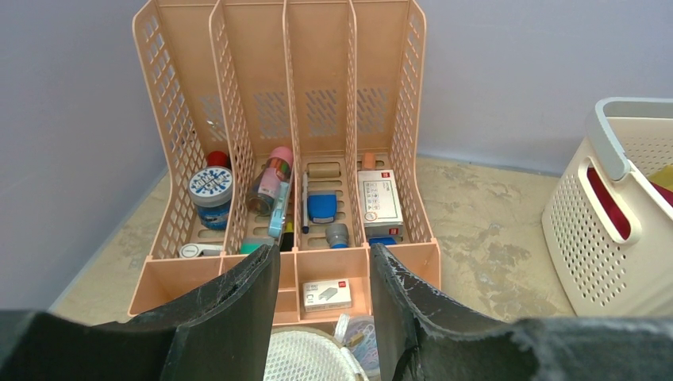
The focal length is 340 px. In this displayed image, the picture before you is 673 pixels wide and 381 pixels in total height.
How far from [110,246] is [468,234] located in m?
0.52

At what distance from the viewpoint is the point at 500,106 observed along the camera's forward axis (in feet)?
1.85

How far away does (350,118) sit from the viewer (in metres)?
0.49

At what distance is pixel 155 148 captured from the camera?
61.6cm

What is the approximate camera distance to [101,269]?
45.9 centimetres

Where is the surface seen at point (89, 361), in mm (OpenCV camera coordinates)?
(-30, 20, 40)

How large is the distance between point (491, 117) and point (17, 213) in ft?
2.23

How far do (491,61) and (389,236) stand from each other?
31.1 centimetres

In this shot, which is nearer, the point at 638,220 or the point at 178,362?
the point at 178,362

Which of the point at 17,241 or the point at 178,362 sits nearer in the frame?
the point at 178,362

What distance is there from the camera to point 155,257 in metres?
0.38

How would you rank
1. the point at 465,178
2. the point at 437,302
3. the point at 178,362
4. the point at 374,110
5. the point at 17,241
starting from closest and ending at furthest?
the point at 178,362 → the point at 437,302 → the point at 17,241 → the point at 374,110 → the point at 465,178

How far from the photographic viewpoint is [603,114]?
0.39 metres

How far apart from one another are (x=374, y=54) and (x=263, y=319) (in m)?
0.45

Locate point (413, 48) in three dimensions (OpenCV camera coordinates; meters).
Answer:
(0.091, -0.183, 0.429)

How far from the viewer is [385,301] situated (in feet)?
0.32

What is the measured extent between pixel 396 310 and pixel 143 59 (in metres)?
0.42

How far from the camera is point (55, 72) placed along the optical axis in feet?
1.37

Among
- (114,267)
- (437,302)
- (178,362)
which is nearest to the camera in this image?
(178,362)

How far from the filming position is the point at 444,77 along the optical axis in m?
0.55

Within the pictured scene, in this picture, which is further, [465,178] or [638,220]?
[465,178]

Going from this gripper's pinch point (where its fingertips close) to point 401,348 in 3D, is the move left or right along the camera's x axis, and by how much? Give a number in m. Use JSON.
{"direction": "right", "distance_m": 0.020}

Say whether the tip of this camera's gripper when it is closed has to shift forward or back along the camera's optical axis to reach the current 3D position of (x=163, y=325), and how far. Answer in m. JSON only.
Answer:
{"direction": "back", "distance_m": 0.085}

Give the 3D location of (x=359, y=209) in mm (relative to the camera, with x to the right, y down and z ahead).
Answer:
(22, 20, 428)

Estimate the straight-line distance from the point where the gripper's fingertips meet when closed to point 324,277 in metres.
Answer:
0.27

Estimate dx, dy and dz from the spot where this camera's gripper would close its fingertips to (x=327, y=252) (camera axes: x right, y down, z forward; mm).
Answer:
(-8, 41, 234)
